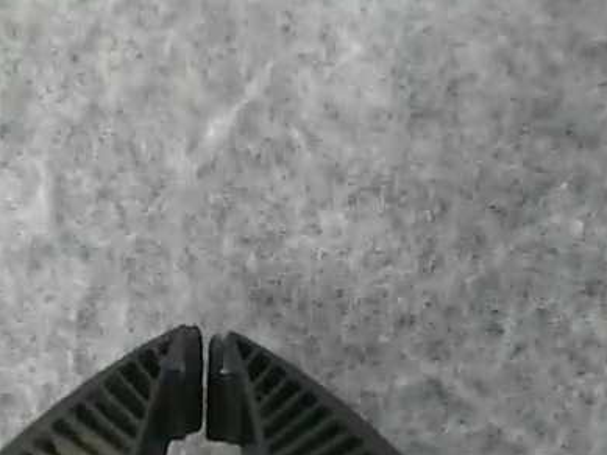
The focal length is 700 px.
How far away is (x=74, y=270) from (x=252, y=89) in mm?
51

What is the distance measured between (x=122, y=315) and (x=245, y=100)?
0.050 metres

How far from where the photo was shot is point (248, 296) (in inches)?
5.50

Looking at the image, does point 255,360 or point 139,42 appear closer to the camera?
point 255,360

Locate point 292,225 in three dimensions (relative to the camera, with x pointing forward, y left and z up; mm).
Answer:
(142, 2, 0)

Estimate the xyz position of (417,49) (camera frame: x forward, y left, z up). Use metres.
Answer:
(0.148, -0.023, 0.037)

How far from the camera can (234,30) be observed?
14.5 cm

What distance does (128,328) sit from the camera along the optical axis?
137 millimetres

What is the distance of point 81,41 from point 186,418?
0.079 m

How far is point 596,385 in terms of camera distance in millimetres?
142

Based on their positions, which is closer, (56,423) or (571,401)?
(56,423)

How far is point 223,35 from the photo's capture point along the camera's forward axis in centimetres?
14.5

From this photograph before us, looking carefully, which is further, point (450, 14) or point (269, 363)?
point (450, 14)

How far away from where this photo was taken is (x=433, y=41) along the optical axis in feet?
0.486

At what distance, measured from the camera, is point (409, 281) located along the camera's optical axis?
0.142 meters

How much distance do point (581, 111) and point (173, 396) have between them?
99mm

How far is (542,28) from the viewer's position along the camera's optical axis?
0.150 metres

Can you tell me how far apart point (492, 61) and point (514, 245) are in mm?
38

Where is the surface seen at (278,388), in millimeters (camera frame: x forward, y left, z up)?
(111, 4, -26)

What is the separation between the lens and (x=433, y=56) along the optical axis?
0.484ft
